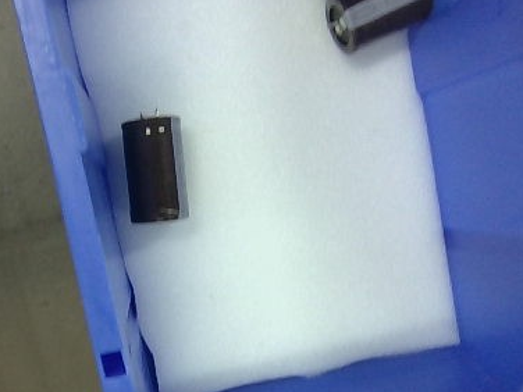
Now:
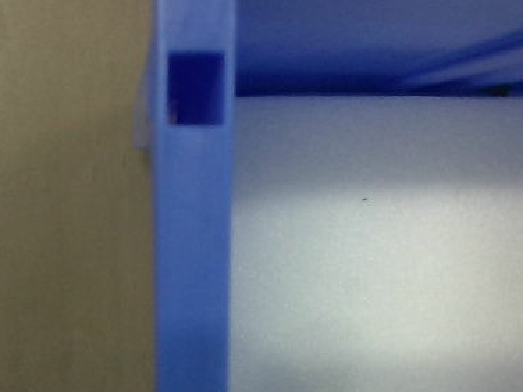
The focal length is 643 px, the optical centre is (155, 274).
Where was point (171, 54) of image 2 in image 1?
moved
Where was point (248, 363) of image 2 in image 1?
[152, 87]
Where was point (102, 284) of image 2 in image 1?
hidden
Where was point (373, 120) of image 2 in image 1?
out of view
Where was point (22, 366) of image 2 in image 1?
[14, 154]
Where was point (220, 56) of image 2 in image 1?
moved
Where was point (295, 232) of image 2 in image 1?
out of view
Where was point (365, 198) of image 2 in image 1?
out of view
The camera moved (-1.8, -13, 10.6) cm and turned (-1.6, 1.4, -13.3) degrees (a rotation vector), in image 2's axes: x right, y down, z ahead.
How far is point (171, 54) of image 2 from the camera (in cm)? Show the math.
Match in image 1: it moved, so can't triangulate
Depth ≈ 9.2 cm
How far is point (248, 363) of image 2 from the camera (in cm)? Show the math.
Match in image 1: (152, 87)
Lens distortion: small
Without the rotation = (152, 87) rotated by (1.6, -1.4, 13.3) degrees = (182, 70)
Disparity in y = 70 - 363 = -293 px
Pixels from centre = 70 - 274 = -204 px
Depth = (focal length * move down - pixels from centre * move ahead) / disparity = (643 * (-13) - (-204) * 10.6) / (-293) = (-8359 - (-2162.4)) / (-293) = -6196.6 / (-293) = 21.1 cm
